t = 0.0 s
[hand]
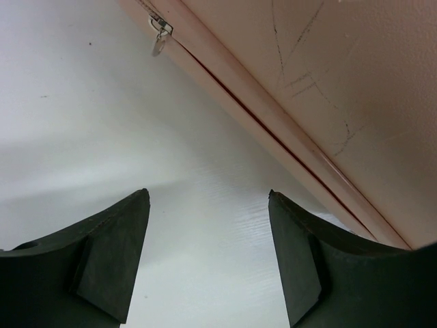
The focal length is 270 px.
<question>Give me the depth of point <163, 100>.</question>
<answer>248mm.</answer>
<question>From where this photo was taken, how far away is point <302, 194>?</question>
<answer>293mm.</answer>
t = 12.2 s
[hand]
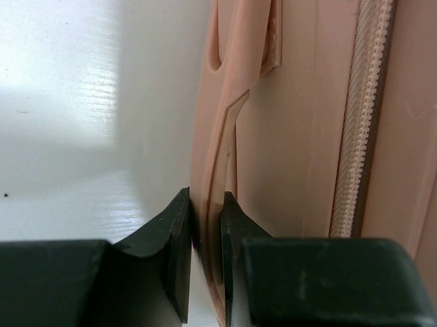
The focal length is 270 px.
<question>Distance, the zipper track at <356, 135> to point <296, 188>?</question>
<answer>30mm.</answer>
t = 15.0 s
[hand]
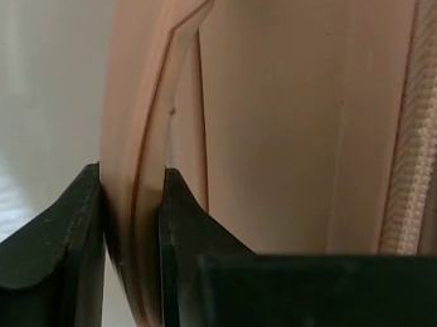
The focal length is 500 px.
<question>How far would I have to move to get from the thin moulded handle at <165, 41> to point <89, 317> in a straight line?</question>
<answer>55mm.</answer>
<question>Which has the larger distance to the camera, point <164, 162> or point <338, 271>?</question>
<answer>Point <164, 162>.</answer>
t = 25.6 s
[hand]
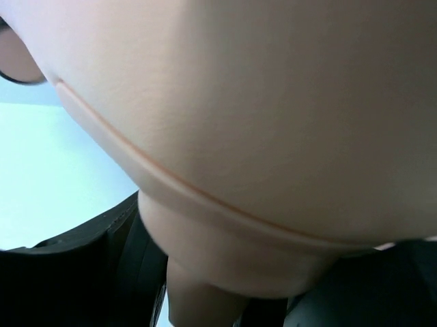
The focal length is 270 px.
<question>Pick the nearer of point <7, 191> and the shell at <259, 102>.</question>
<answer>The shell at <259, 102>.</answer>
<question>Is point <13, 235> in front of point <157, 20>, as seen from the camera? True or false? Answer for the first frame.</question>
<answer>False.</answer>
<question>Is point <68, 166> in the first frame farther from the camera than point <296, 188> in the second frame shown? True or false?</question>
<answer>True.</answer>
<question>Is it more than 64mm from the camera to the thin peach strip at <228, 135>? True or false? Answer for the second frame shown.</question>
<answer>True.</answer>
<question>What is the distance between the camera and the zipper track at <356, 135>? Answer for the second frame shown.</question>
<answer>78mm.</answer>
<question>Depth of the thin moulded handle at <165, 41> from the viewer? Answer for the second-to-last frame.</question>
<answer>97mm.</answer>
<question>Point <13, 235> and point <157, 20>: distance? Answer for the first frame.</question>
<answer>218mm.</answer>
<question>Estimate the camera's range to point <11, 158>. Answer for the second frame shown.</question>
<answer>128mm.</answer>
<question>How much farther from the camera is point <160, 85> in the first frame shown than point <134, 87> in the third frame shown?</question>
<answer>143mm.</answer>
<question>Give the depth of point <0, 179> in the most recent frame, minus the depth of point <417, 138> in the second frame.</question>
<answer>275mm.</answer>
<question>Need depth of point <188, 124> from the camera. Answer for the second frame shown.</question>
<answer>173mm.</answer>
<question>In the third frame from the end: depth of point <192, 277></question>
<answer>206mm.</answer>
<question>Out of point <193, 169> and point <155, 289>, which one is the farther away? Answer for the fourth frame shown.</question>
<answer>Point <155, 289>.</answer>
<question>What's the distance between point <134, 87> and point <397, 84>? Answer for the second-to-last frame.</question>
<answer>51mm.</answer>
